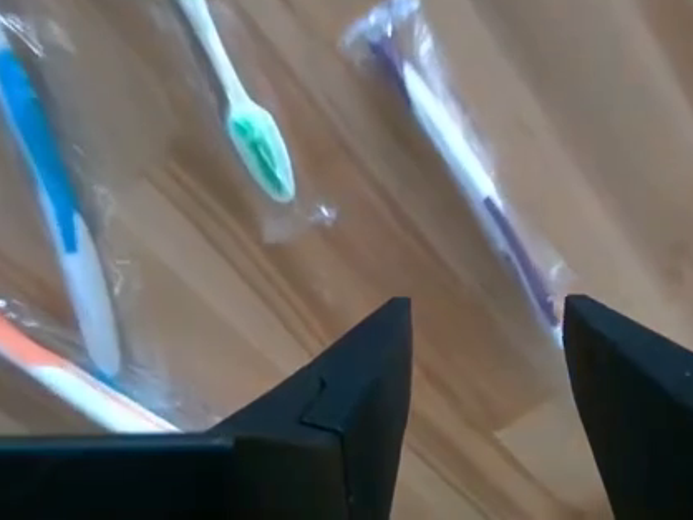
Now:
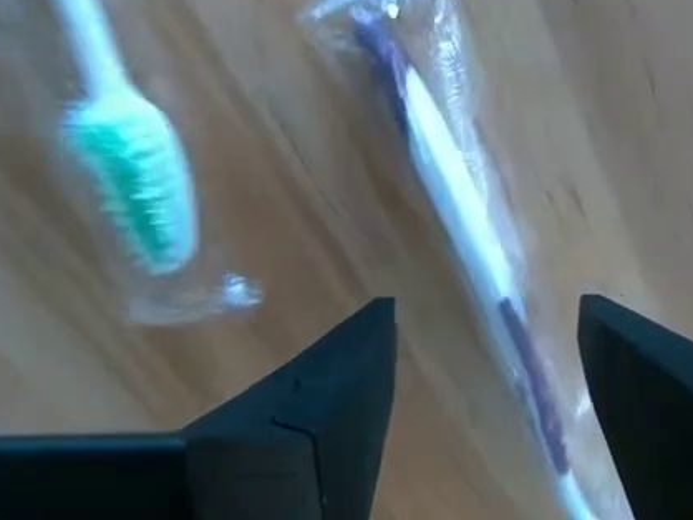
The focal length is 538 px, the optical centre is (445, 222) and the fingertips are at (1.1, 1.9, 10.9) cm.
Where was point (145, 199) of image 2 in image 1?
[266, 160]
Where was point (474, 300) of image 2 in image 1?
[467, 201]
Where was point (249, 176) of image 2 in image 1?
[320, 141]
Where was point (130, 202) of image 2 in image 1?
[259, 162]
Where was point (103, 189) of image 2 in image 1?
[245, 158]
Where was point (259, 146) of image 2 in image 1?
[323, 123]
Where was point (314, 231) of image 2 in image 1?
[361, 171]
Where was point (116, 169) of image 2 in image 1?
[249, 144]
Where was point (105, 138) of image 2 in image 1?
[241, 126]
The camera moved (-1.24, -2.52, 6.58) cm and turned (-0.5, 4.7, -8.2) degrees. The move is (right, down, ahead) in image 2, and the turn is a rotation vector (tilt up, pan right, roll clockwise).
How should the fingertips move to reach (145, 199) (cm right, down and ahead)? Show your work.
Match in image 1: (266, 160)
Lens distortion: small
With the camera's turn undone = (266, 160) rotated by (0.5, -4.7, 8.2) degrees = (227, 124)
Shift in x = 227 - 145 = 82 px
Pixels from centre = 227 - 445 = -218 px
Depth = (focal length * move right - pixels from centre * move ahead) / shift = (538 * (-1.24) - (-218) * 6.58) / 82 = (-667.12 - (-1434.44)) / 82 = 767.32 / 82 = 9.4 cm
Right of the camera = (x - centre x) * depth / focal length = (145 - 445) * 9.4 / 538 = -5.2 cm
Down from the camera = (y - centre y) * depth / focal length = (199 - 222) * 9.4 / 538 = -0.4 cm
Offset = (right, down, depth) - fingertips = (-5.2, -0.4, 9.4) - (1.1, 1.9, 10.9) = (-6.3, -2.3, -1.5) cm
Would the fingertips close on that exact spot? no
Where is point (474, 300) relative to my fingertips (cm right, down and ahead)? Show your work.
Match in image 1: (467, 201)
Lens distortion: small
With the camera's turn undone = (467, 201) rotated by (0.5, -4.7, 8.2) degrees = (426, 197)
Shift in y = 197 - 300 = -103 px
Pixels from centre = 197 - 222 = -25 px
Depth = (focal length * move down - pixels from centre * move ahead) / shift = (538 * (-2.52) - (-25) * 6.58) / (-103) = (-1355.76 - (-164.5)) / (-103) = -1191.26 / (-103) = 11.6 cm
Right of the camera = (x - centre x) * depth / focal length = (474 - 445) * 11.6 / 538 = 0.6 cm
Down from the camera = (y - centre y) * depth / focal length = (300 - 222) * 11.6 / 538 = 1.7 cm
Offset = (right, down, depth) - fingertips = (0.6, 1.7, 11.6) - (1.1, 1.9, 10.9) = (-0.5, -0.2, 0.7) cm
Would the fingertips close on that exact spot? maybe
